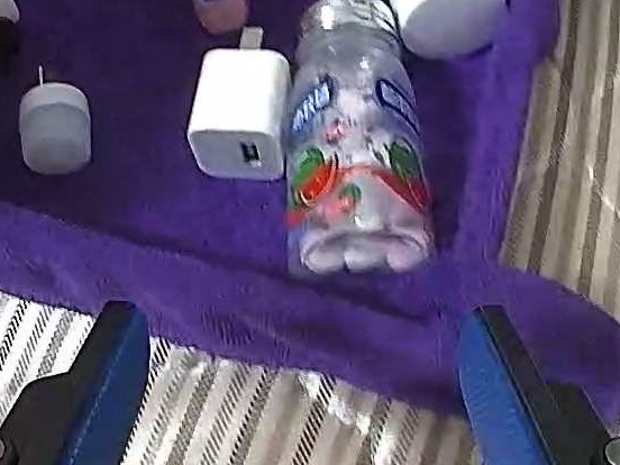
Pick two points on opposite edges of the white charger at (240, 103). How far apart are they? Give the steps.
True size ≈ 2.7 cm
Edge pixels: (194, 100), (286, 106)
Apparent size = √((286 - 194)² + (106 - 100)²) = 92 px
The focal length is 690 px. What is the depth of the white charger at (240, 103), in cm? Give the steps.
Distance from the camera = focal length · true size / apparent size = 690 · 2.7 / 92 = 20.3 cm
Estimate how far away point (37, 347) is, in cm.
18.9
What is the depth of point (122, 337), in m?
0.103
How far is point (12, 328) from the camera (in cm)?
19.2
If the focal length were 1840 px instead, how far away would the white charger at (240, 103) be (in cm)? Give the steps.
Distance from the camera = focal length · true size / apparent size = 1840 · 2.7 / 92 = 54.0 cm
